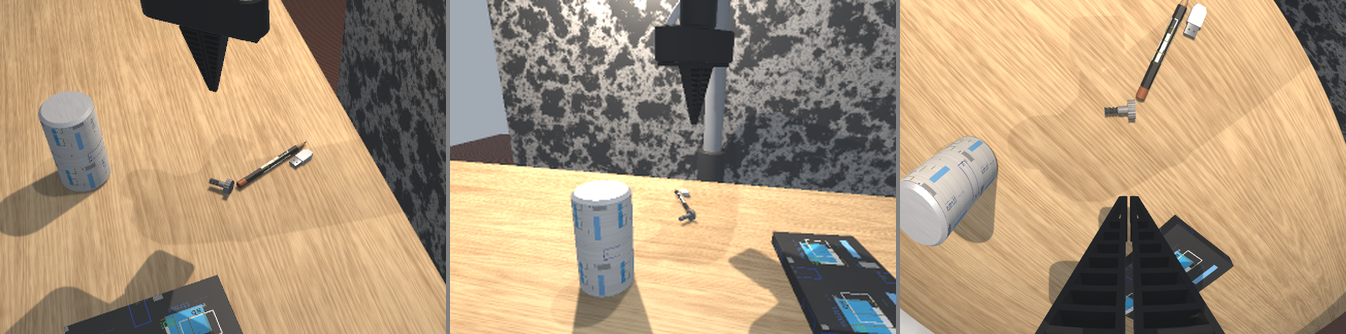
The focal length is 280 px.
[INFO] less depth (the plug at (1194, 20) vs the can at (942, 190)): The can
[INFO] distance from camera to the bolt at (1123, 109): 261 millimetres
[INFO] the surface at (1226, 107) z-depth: 273 millimetres
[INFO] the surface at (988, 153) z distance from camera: 277 millimetres
